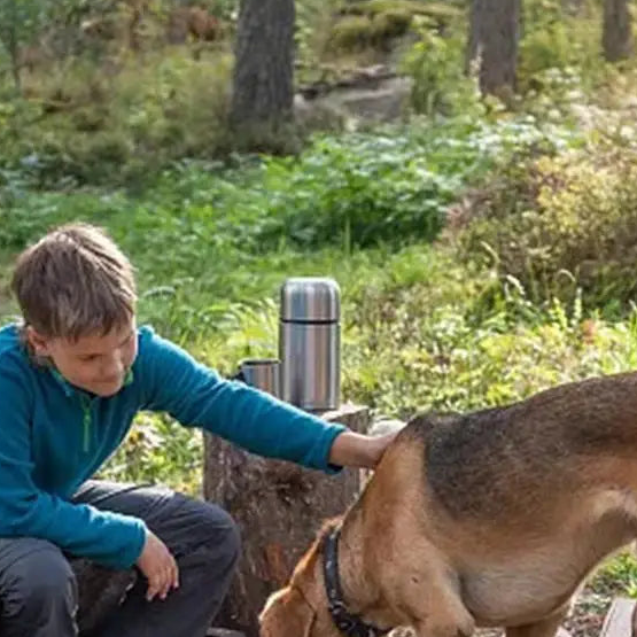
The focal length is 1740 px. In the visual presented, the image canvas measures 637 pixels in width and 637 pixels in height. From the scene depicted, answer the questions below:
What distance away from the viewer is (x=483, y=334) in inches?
393

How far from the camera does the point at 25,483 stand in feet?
16.3

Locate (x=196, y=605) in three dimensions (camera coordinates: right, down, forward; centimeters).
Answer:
(-38, 89, 539)

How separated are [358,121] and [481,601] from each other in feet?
47.8

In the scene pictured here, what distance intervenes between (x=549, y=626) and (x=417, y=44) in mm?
15561

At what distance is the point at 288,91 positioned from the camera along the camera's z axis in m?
18.4

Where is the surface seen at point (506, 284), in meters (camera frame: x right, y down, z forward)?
(1.19, -0.22, 10.99)

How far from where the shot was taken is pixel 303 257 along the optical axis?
43.7 ft

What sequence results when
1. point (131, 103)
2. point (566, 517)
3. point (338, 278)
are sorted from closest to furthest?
1. point (566, 517)
2. point (338, 278)
3. point (131, 103)

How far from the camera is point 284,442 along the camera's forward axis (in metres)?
5.16

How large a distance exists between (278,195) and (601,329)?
5686 mm

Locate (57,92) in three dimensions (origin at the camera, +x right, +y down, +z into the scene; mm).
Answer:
(-2965, -2577, 20064)

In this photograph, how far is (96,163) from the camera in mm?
17942

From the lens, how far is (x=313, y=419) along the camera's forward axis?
519 centimetres

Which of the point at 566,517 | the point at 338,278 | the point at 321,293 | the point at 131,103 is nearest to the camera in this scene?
the point at 566,517

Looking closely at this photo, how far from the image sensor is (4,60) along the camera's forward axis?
2007cm

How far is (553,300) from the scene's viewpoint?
10599 mm

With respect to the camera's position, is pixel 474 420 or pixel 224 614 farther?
pixel 224 614

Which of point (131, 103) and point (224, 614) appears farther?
point (131, 103)

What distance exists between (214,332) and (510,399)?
8.75ft

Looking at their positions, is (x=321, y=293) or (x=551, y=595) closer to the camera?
(x=551, y=595)

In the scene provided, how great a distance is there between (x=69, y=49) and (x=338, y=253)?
9.66m

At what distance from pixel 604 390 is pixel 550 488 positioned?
0.95 ft
